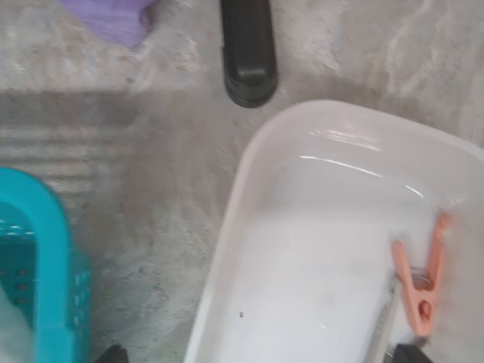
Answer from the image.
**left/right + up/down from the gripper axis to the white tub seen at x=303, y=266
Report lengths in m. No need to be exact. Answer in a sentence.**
The sideways and vertical offset from the gripper's axis to the white tub seen at x=303, y=266 is 0.03 m right and 0.08 m down.

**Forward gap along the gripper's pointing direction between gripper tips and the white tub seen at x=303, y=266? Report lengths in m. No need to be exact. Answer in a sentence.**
To be level with the white tub seen at x=303, y=266, the gripper must still advance 0.12 m.

